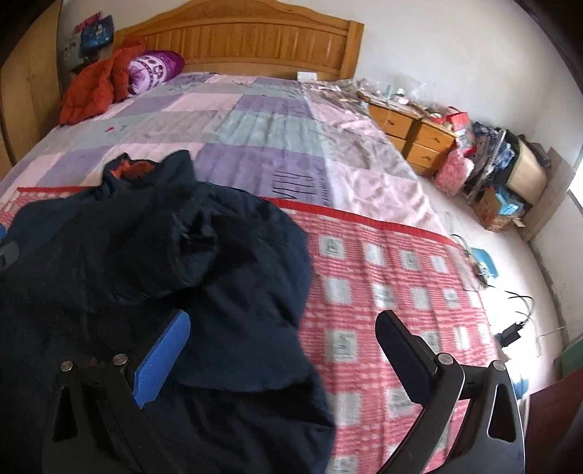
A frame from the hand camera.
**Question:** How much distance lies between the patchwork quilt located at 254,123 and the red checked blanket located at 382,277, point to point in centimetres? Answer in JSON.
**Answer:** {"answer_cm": 59.9}

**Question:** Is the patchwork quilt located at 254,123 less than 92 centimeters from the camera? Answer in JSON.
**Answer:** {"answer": true}

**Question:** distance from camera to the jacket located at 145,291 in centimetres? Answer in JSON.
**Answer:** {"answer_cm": 17.4}

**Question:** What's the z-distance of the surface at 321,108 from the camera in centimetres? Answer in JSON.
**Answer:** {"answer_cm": 88.8}

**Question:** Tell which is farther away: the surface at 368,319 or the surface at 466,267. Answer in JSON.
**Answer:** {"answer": "surface at 466,267"}

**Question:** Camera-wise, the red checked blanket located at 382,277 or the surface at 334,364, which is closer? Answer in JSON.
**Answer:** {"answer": "surface at 334,364"}

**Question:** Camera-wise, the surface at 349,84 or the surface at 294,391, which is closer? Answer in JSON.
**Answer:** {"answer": "surface at 294,391"}

